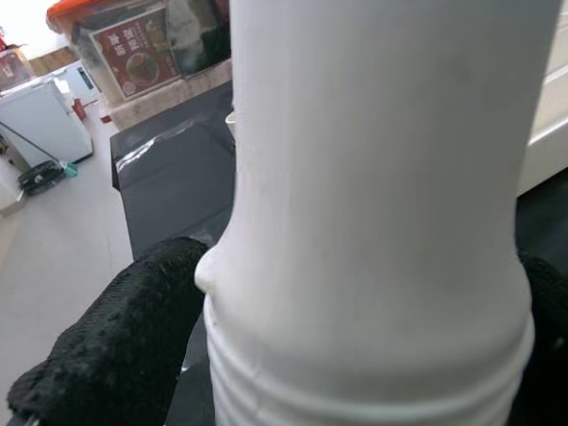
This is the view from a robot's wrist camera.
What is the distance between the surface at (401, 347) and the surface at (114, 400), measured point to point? They're about 0.041 metres apart.
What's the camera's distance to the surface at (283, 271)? The surface at (283, 271) sits about 0.056 metres away.
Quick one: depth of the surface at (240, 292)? About 0.060 metres.
